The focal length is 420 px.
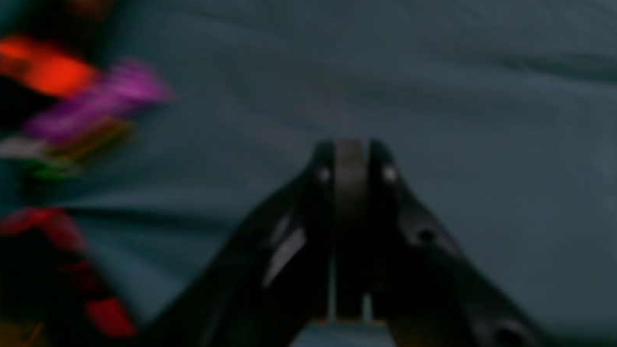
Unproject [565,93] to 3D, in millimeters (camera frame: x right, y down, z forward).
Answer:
(178, -56, 278)

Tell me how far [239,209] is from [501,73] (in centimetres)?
19.3

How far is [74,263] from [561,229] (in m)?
0.288

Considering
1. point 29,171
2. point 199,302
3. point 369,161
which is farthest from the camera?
point 29,171

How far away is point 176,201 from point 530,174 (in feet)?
0.726

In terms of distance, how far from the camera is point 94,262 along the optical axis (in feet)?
0.749

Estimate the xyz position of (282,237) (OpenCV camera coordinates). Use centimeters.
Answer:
(-0.5, 1.3, 8.2)

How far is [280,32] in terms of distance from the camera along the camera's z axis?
269mm

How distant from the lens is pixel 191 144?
0.251m

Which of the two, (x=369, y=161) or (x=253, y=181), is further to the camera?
(x=253, y=181)

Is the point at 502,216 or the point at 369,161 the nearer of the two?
the point at 369,161

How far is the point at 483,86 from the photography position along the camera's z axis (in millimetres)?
274

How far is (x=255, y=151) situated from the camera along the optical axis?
253 mm

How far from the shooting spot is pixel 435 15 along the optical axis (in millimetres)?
281

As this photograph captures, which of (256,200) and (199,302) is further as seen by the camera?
(256,200)

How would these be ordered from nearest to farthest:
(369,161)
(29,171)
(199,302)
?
(199,302) < (369,161) < (29,171)

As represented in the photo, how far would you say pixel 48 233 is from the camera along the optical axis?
228 mm

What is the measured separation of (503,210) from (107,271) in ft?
0.766

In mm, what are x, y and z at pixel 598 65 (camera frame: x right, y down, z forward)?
(207, -77, 285)

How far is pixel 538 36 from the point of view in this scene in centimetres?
28.5

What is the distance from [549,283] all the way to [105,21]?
0.307m

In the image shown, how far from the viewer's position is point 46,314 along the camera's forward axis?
0.683 feet

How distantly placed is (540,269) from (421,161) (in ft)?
0.342
